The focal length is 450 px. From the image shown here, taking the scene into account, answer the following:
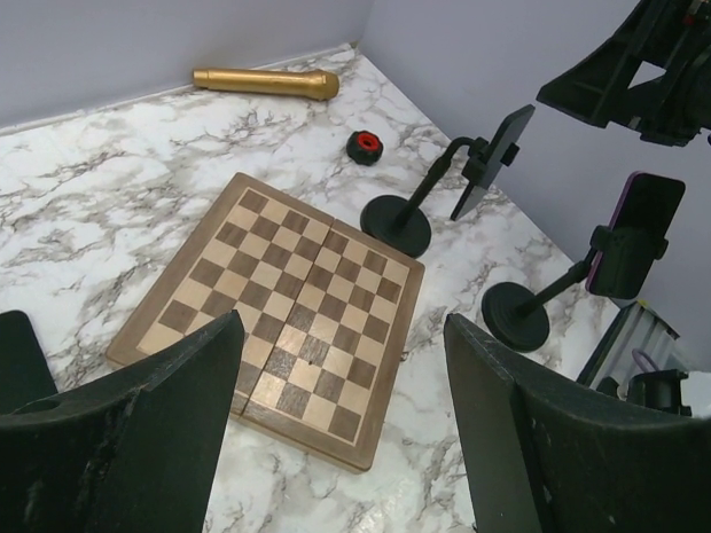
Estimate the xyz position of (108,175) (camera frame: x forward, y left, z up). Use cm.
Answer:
(55.8, 30.7, 11.2)

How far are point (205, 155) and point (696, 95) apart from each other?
1.809 ft

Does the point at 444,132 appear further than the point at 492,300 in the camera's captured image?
Yes

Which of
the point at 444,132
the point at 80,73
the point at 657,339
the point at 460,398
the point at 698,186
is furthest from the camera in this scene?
the point at 444,132

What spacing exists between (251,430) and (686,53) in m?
0.489

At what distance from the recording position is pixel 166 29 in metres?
0.601

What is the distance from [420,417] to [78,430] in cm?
51.1

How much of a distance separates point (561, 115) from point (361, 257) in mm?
434

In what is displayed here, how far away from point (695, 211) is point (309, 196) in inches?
23.24

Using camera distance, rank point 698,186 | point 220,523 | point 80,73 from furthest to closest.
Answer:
point 698,186 → point 80,73 → point 220,523

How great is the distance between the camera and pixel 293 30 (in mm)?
772

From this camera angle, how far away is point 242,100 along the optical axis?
2.337ft

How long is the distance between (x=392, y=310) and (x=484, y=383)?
47.0cm

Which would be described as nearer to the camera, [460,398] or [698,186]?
[460,398]

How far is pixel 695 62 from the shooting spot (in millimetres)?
309

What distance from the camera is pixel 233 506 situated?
422mm

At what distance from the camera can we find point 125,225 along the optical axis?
532 millimetres

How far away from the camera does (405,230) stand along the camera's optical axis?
0.665 metres

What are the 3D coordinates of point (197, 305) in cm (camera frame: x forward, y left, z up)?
(48.5, 17.0, -4.2)

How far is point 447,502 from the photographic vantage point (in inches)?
19.47

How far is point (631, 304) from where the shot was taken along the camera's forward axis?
79.7 centimetres

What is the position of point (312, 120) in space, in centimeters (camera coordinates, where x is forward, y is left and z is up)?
(74.4, 7.1, 24.1)

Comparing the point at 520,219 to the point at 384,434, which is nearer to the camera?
the point at 384,434
